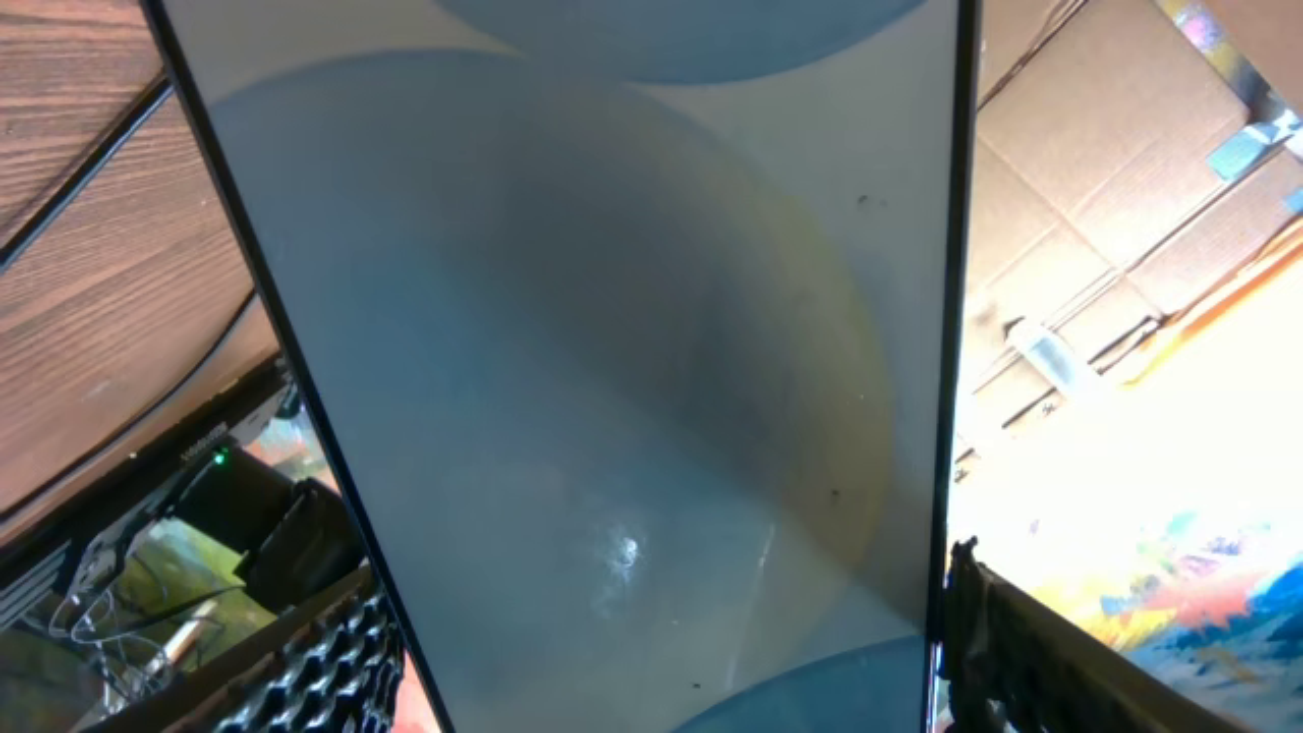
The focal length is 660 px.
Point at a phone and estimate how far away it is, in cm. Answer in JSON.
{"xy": [595, 210], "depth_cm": 6.7}
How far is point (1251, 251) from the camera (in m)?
0.873
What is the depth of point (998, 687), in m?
0.080
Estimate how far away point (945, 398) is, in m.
0.074
